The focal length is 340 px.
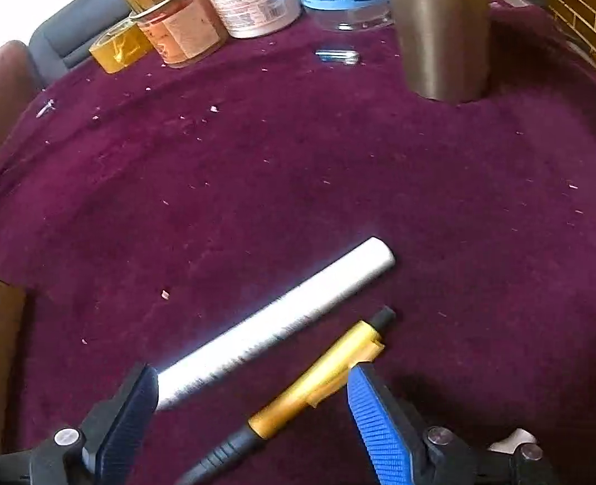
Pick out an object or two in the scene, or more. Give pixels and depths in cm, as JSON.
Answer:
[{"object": "yellow pen", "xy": [302, 392], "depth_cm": 13.6}, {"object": "white marker", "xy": [279, 322], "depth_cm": 15.7}]

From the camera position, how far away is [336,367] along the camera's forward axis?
0.137 metres

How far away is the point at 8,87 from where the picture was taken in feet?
3.434

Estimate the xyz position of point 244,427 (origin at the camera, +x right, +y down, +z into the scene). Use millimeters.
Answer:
(-22, 81, 134)

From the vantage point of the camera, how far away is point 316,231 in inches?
7.12

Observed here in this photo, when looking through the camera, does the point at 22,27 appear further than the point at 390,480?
Yes

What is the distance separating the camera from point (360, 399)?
10.2cm

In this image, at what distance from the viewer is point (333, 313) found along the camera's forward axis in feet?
0.514

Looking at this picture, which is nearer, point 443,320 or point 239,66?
point 443,320

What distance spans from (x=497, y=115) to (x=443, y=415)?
0.594 ft

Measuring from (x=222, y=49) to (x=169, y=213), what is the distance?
0.213 m

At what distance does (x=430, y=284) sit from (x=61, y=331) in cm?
23.9

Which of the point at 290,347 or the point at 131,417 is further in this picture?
the point at 290,347

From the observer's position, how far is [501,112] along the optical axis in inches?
7.34

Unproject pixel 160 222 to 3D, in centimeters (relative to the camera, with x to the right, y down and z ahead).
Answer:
(-9.1, -1.5, 21.7)

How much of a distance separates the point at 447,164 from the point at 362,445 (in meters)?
0.151

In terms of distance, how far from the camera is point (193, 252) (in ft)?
0.644

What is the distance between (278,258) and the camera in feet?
0.588
